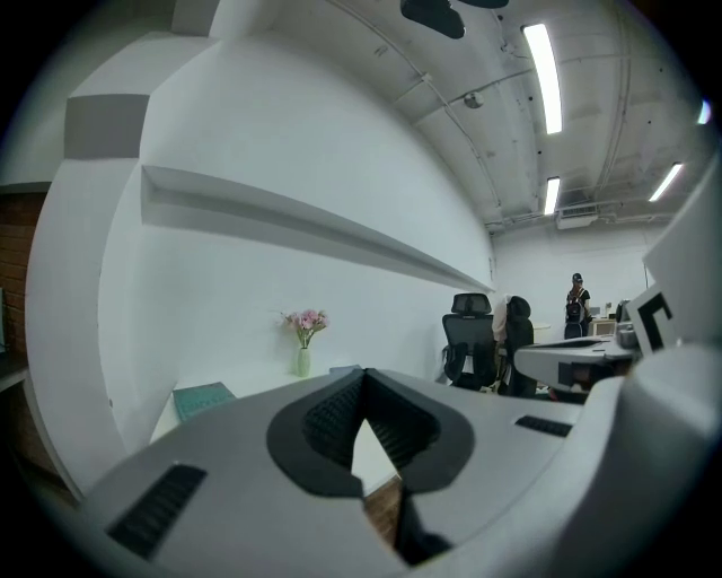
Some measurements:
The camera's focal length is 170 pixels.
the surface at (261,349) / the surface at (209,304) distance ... 0.26 metres.
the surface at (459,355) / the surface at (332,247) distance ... 1.42 metres.
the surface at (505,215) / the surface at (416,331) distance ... 3.92 metres.
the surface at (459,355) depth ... 1.37 metres.
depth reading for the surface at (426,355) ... 1.46 metres.
